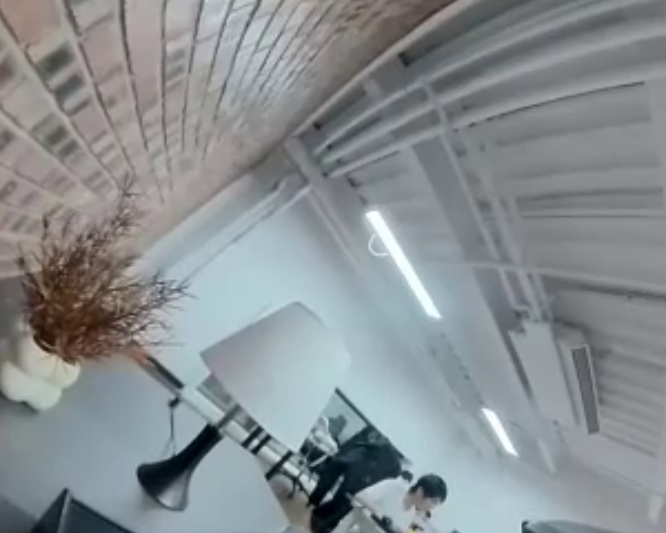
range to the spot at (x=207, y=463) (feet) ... 2.2
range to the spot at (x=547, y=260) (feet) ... 7.2
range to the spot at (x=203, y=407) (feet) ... 11.0
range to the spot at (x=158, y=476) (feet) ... 1.4
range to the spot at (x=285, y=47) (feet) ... 3.0
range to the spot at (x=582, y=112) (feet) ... 4.8
